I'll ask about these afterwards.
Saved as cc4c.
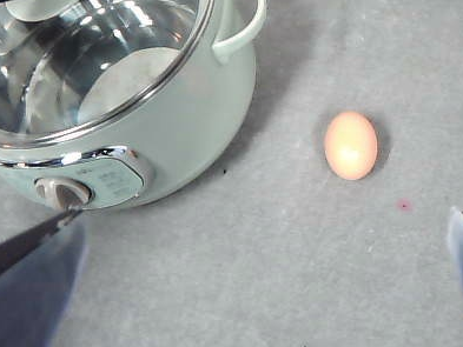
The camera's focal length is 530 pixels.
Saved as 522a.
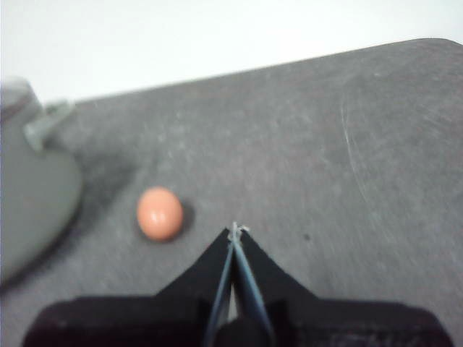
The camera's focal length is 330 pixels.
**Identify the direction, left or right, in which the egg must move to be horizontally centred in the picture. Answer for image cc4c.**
Left.

